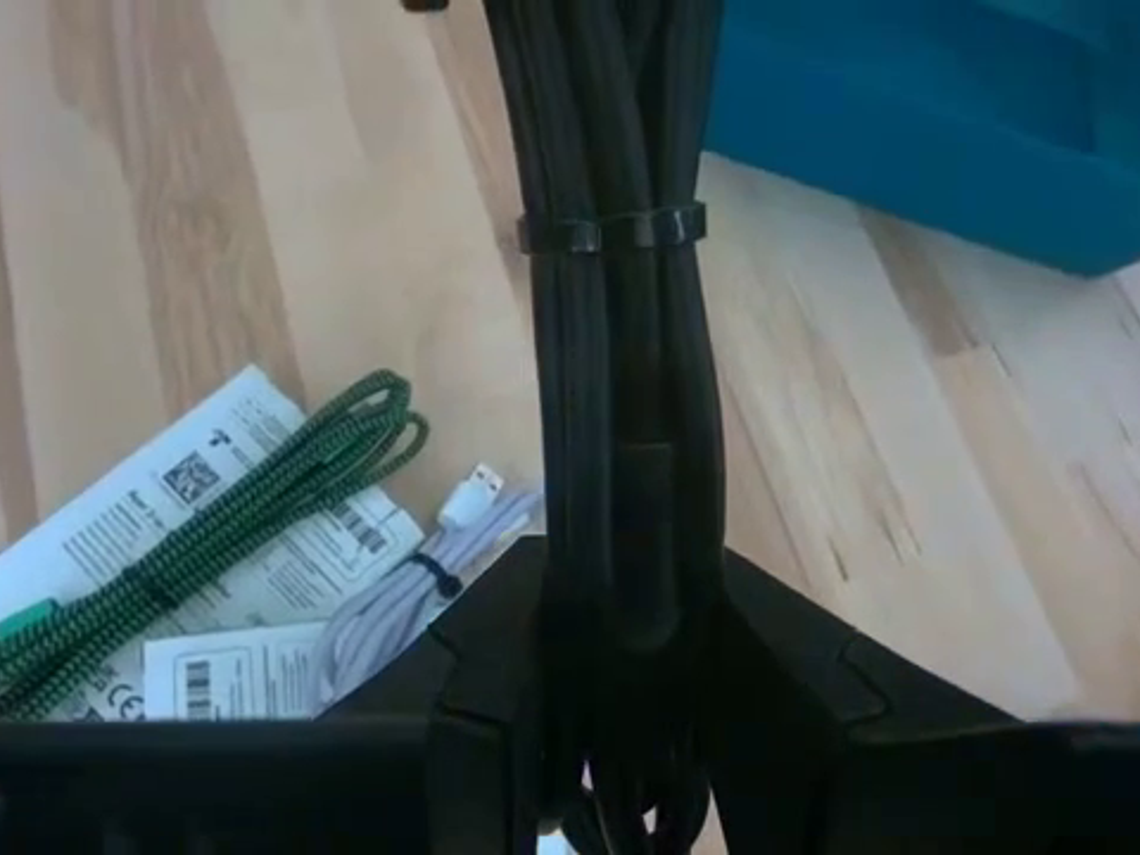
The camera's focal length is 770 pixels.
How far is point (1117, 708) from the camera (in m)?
0.303
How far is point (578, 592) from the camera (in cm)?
8.0
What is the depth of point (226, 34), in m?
0.324
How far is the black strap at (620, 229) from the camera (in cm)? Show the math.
Physical span ≈ 1.8 cm
Edge pixels: (521, 238), (706, 223)
Span in pixels = sqrt((706 - 521)^2 + (238 - 223)^2) = 186 px
Depth = focal length * physical span / span in pixels = 770 * 1.8 / 186 = 7.5 cm
